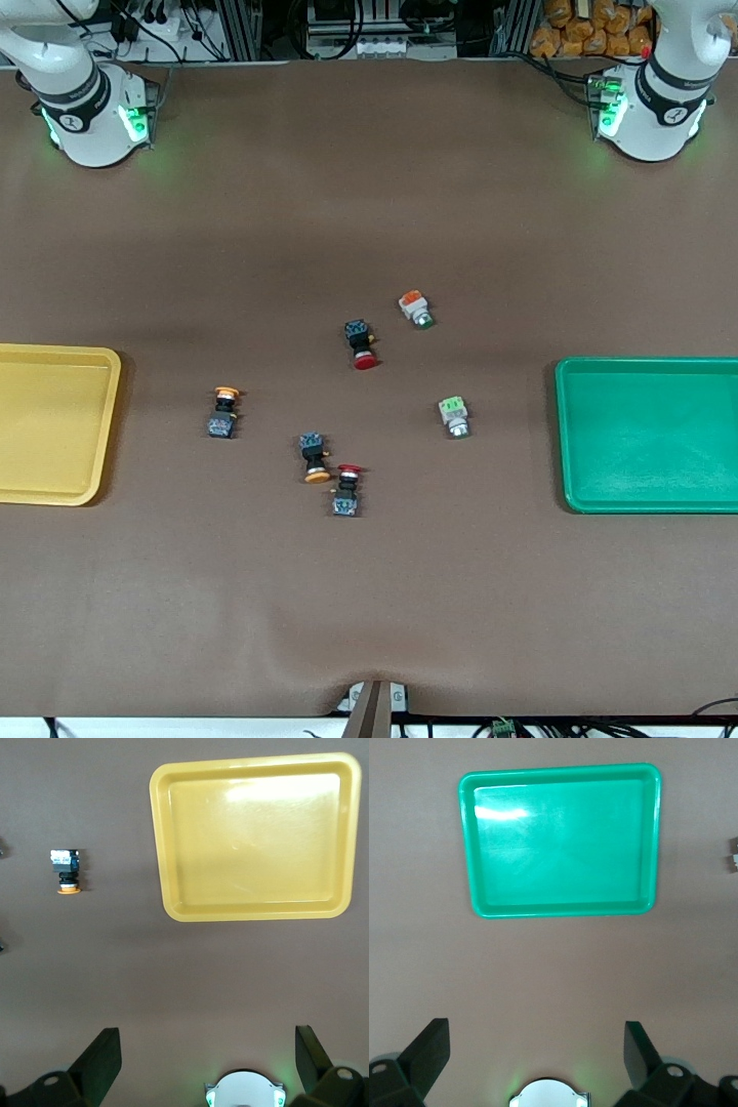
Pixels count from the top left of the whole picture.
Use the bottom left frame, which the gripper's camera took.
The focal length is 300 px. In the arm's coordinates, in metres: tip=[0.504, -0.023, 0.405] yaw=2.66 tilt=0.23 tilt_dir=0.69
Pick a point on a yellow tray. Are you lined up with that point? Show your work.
Yellow tray: at (257, 839)
Where the gripper would land: (239, 886)
Gap right in the picture ≈ 0.031 m
Gap up in the picture ≈ 0.084 m
Picture right, in the arm's axes = (cos(yaw), sin(yaw)) = (cos(2.66), sin(2.66)) = (-0.886, 0.463)
Picture up, in the arm's axes = (-sin(yaw), cos(yaw)) = (-0.463, -0.886)
Move = gap right × picture right + gap up × picture up = 0.031 × (-0.886, 0.463) + 0.084 × (-0.463, -0.886) = (-0.066, -0.060) m
Goal = tip + move = (0.504, -0.023) + (-0.066, -0.060) = (0.438, -0.083) m
Length of the move = √((-0.066)² + (-0.060)²) = 0.089 m
Lined up (within 0.02 m)? 0.089 ≥ 0.02, so no
